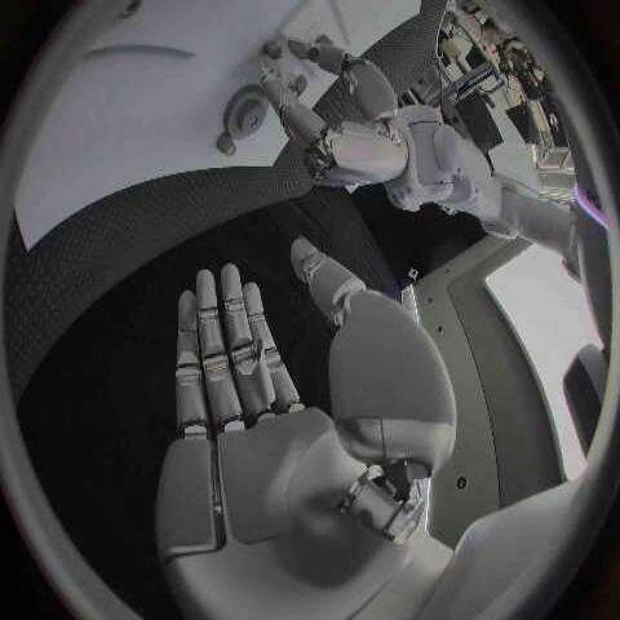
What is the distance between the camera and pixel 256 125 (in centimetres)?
15.9

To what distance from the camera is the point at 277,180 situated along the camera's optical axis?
1.289ft

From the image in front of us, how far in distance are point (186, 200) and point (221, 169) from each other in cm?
6.3

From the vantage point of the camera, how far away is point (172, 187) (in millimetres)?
155

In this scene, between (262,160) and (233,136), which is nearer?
(233,136)

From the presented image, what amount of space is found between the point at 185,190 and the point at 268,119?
0.140m

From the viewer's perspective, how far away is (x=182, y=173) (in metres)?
0.153

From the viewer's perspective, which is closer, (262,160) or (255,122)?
(255,122)

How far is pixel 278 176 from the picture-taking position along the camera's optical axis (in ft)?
1.240

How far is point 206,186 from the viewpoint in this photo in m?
0.208

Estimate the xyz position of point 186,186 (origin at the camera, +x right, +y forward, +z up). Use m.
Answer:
(-0.156, 0.175, 0.129)

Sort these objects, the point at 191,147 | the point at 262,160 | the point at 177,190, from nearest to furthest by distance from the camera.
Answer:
the point at 191,147 < the point at 177,190 < the point at 262,160

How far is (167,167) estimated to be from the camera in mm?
125

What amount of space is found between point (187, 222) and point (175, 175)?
99mm

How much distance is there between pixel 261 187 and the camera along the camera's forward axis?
0.360m

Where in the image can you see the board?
(118,115)

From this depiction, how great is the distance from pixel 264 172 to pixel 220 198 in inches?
4.24

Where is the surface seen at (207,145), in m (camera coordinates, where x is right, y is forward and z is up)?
(-0.114, 0.149, 0.153)
